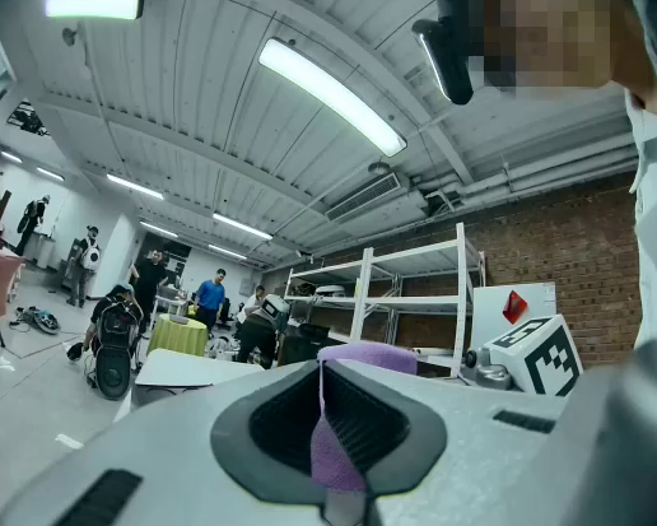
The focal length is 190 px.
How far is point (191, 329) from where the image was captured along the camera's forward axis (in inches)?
72.30

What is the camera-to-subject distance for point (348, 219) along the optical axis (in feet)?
9.44

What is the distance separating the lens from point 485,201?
1630 mm

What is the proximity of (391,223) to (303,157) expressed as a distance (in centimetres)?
147.6

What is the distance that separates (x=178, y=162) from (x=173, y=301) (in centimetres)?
284.7

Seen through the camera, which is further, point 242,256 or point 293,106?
point 242,256

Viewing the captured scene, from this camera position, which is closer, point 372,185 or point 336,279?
point 372,185

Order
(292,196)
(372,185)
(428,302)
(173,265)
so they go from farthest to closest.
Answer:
(173,265) → (292,196) → (372,185) → (428,302)

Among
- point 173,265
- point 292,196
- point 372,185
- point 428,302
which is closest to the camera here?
point 428,302

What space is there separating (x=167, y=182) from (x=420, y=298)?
4667 mm

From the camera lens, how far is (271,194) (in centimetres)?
309.5

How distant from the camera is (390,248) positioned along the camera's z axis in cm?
282.2

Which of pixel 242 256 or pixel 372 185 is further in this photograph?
pixel 242 256

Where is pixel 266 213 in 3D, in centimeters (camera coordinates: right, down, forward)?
(-125.3, -102.2, 375.7)

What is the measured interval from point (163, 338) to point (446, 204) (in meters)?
3.62

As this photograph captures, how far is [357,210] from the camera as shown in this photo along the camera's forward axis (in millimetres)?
2707

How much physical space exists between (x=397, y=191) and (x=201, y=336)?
2.91 meters

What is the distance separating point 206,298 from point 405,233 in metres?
3.75

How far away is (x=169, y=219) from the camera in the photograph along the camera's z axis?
4614 millimetres

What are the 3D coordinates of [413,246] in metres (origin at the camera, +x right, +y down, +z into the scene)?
(1.147, -0.226, 2.510)

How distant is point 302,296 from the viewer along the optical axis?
327.4 centimetres

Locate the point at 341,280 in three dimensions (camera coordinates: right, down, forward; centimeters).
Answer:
(23.2, 30.7, 330.3)

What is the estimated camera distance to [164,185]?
310.9cm
